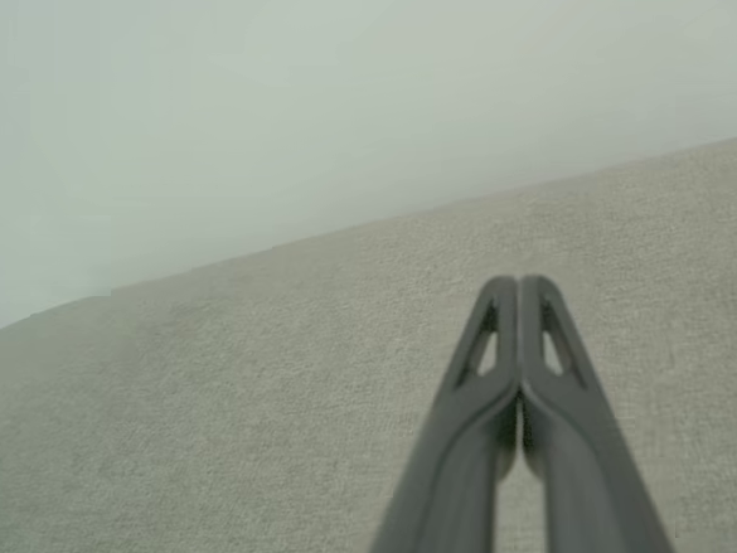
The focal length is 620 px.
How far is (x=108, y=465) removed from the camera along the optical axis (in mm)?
411

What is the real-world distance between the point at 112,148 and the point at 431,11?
44.3 centimetres

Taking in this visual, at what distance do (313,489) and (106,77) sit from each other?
2.045 ft

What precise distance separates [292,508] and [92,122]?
25.71 inches

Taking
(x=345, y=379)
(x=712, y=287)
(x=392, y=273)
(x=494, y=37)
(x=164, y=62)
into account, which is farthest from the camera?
(x=164, y=62)

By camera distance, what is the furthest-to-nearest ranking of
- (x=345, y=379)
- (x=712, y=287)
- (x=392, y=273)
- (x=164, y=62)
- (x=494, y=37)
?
1. (x=164, y=62)
2. (x=494, y=37)
3. (x=392, y=273)
4. (x=345, y=379)
5. (x=712, y=287)

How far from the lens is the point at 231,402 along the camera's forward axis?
1.324 feet

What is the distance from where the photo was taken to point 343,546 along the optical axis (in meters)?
0.277

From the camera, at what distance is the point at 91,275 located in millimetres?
983

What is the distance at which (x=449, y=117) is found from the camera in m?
0.663

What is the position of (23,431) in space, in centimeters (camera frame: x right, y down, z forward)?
(-24.2, 11.0, 50.1)

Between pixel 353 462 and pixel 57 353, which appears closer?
pixel 353 462

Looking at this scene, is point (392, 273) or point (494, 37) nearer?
point (392, 273)

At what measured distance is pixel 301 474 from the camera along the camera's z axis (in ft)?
1.059

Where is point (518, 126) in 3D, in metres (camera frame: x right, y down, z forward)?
(0.161, -0.164, 0.645)

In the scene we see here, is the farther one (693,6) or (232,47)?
(232,47)

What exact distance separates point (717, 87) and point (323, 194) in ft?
1.526

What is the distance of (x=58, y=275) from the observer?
3.294ft

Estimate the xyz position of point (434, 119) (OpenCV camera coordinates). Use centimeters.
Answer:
(7.2, -17.4, 67.1)

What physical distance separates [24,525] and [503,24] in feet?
1.787

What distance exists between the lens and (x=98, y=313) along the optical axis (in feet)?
2.181

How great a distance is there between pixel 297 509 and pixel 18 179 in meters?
0.771

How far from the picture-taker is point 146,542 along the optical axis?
340 millimetres
